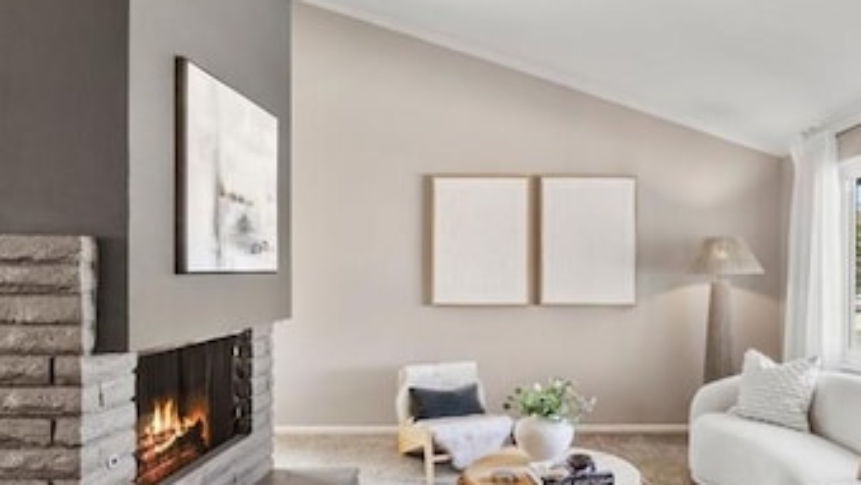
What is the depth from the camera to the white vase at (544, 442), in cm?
348.0
